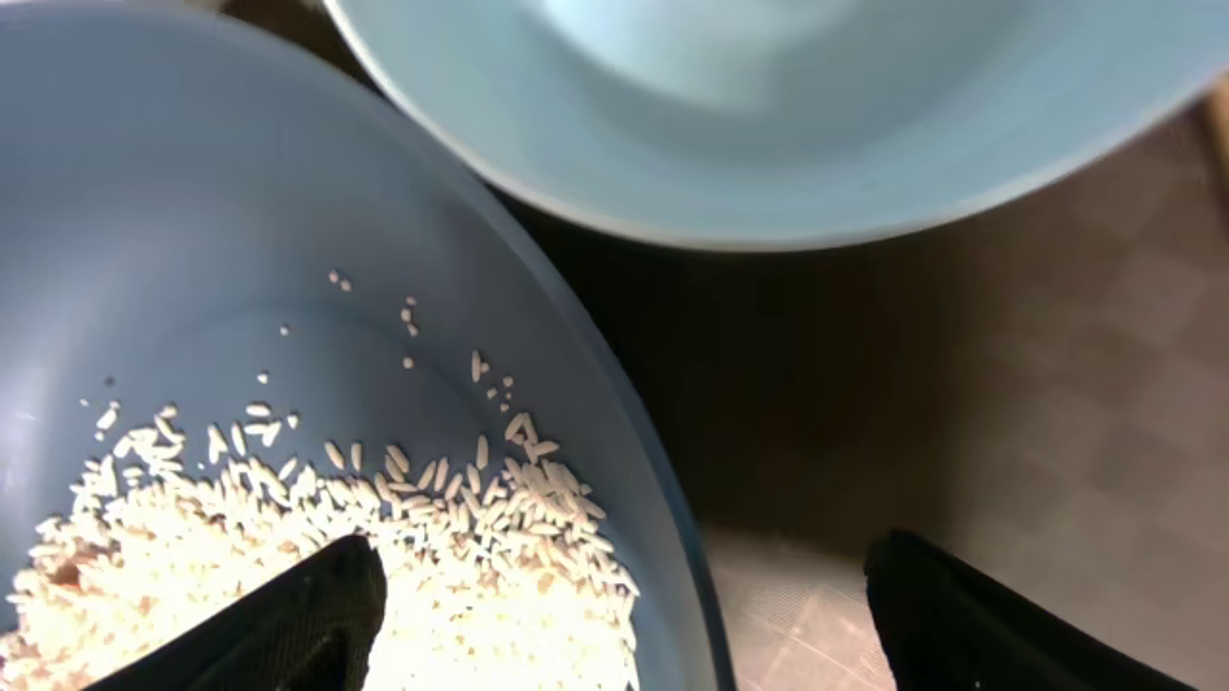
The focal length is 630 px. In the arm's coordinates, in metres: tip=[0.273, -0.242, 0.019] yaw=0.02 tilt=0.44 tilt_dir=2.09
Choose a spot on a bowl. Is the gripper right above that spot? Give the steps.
Bowl: at (753, 125)
Spot straight below the gripper: (636, 528)
Offset right in the image ≈ 0.018 m
Offset up in the image ≈ 0.072 m
Image right, in the arm's axes = (cos(yaw), sin(yaw)) = (cos(0.02), sin(0.02)) = (1.000, 0.020)
Image up, in the arm's axes = (-sin(yaw), cos(yaw)) = (-0.020, 1.000)
Move = offset right × image right + offset up × image up = 0.018 × (1.000, 0.020) + 0.072 × (-0.020, 1.000) = (0.017, 0.072) m
New position = tip + move = (0.273, -0.242) + (0.017, 0.072) = (0.290, -0.170) m
Length of the move = √(0.017² + 0.072²) = 0.074 m
Lined up (within 0.02 m)? 0.074 ≥ 0.02, so no
